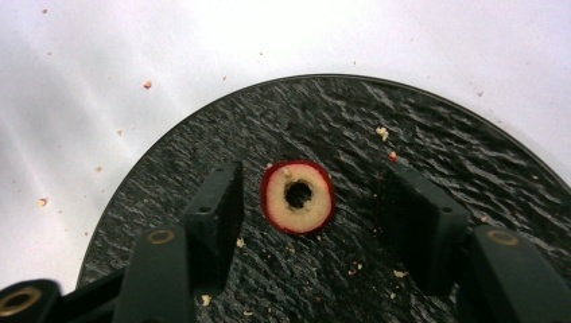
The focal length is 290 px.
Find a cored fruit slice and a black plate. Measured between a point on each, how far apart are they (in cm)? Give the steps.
Cored fruit slice: at (298, 195), depth ≈ 11.4 cm
Black plate: at (438, 147), depth ≈ 11.3 cm
Difference across the image ≈ 5.7 cm
Depth difference = 11.4 − 11.3 = 0.1 cm
Straight-line distance = √(difference across the image² + depth difference²) = √(5.7² + 0.1²) = 5.7 cm
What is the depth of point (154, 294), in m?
0.049
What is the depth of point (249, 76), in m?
0.157
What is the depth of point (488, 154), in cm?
10.7
